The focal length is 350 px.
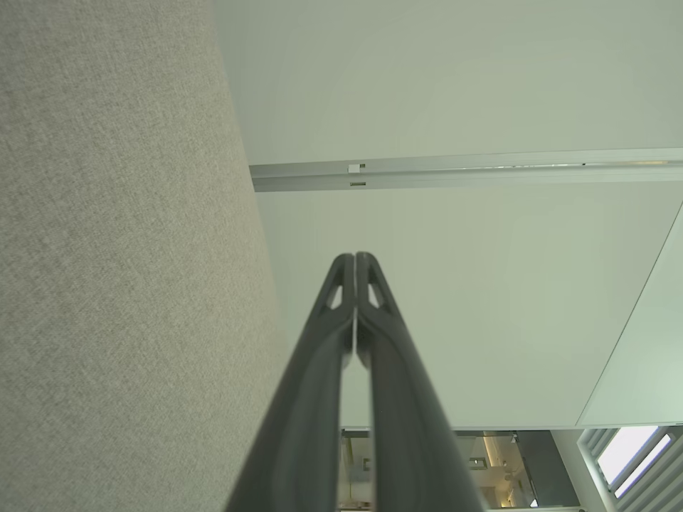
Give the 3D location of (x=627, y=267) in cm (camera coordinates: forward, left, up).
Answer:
(77.7, -66.3, -2.6)

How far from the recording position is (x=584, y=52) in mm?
571

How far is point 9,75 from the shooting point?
0.13 m

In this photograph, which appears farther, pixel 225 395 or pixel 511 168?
pixel 511 168

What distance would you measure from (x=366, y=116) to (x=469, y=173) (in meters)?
0.24

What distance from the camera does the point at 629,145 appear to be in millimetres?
647

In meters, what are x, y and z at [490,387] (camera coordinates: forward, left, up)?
(1.048, -0.453, -0.397)

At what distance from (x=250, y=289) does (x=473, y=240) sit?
56.5cm

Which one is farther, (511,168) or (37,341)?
(511,168)

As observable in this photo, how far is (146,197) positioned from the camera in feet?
0.72

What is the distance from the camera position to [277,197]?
79.6 cm

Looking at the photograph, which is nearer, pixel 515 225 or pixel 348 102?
pixel 348 102

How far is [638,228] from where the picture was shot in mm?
721

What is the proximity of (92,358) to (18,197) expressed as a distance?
87 mm

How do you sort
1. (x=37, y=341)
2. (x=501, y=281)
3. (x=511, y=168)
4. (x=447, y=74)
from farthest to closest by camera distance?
1. (x=501, y=281)
2. (x=511, y=168)
3. (x=447, y=74)
4. (x=37, y=341)

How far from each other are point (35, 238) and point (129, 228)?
57 millimetres

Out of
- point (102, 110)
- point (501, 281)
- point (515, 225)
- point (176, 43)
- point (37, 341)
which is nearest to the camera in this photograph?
point (37, 341)

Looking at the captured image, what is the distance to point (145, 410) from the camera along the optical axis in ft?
0.72

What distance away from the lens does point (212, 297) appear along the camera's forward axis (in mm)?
303

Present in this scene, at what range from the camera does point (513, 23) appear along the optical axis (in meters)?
0.55

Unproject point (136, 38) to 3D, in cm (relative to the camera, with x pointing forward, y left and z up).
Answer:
(20.7, 12.8, 13.6)

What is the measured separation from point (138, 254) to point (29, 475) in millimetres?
119

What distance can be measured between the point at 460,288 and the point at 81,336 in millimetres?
810
